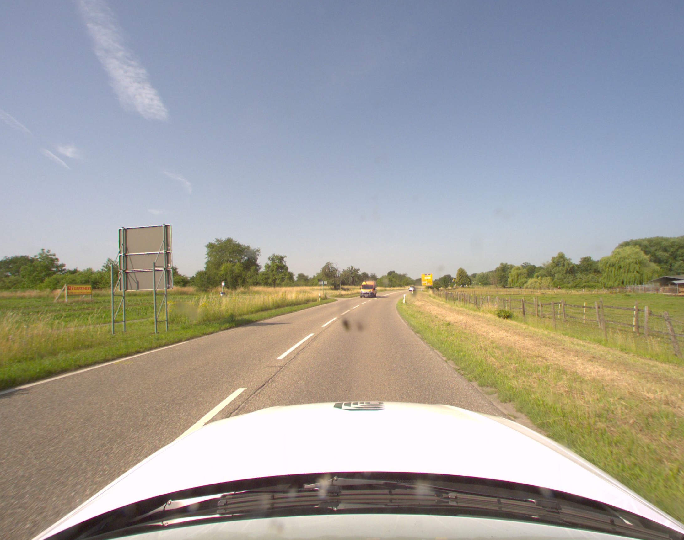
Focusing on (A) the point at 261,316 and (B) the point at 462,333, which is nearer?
(B) the point at 462,333

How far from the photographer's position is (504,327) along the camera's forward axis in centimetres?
1363

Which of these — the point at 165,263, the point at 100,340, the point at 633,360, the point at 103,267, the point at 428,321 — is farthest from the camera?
the point at 103,267

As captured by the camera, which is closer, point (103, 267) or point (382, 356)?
point (382, 356)

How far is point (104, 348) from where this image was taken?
24.9 feet

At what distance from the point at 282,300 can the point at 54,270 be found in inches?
3063

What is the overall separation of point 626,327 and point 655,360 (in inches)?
435

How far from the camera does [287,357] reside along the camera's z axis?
6.83m

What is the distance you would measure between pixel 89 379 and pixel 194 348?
2.66 metres

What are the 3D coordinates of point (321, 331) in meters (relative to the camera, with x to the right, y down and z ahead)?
(-0.72, 2.24, 11.11)

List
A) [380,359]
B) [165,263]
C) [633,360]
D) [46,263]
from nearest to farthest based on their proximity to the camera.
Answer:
[380,359]
[633,360]
[165,263]
[46,263]

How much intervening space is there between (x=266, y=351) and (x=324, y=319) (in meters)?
8.07

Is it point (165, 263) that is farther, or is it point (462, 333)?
point (165, 263)

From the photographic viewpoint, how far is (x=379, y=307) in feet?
82.7

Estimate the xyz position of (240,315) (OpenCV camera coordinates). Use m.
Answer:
(-5.62, 2.57, 17.18)

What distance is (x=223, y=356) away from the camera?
6.94m

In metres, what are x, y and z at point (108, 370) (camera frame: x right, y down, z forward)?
(-4.49, 1.93, 5.99)

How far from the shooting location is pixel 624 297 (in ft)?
191

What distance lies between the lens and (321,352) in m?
7.22

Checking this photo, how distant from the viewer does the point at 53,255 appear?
7571cm

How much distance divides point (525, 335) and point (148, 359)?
39.8ft

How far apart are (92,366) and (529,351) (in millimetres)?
9498

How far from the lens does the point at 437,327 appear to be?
1030 cm
